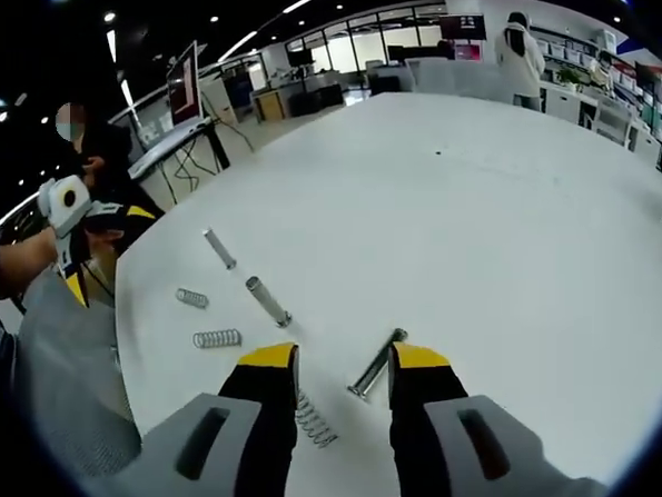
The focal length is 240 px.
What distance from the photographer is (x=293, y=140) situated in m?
0.598

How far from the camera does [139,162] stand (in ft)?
1.672

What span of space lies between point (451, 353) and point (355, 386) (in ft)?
0.239

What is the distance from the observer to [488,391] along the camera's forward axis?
0.366 feet

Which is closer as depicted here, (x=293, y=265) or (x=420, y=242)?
(x=420, y=242)

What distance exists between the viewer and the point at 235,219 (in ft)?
1.181

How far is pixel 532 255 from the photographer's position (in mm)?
172

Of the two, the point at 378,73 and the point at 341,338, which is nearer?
the point at 341,338

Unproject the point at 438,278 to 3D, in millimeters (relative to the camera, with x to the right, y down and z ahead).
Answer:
(95, 27, 192)

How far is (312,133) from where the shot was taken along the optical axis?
598 millimetres

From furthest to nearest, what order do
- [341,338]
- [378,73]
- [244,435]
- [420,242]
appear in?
1. [378,73]
2. [420,242]
3. [341,338]
4. [244,435]

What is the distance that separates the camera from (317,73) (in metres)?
4.112

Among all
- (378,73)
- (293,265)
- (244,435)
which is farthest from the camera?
(378,73)

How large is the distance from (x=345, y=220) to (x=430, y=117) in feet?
1.536

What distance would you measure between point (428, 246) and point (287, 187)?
261mm

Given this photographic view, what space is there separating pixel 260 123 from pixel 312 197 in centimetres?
501.4

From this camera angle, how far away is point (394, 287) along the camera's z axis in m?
0.198

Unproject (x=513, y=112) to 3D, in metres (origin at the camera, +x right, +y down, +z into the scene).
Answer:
(0.587, -0.437, 0.493)

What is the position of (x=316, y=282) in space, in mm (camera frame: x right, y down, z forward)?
(-14, 33, 225)

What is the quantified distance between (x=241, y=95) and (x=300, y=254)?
5.767m

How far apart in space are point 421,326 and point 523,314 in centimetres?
9.1

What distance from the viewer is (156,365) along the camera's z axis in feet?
0.624

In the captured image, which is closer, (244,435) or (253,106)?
(244,435)
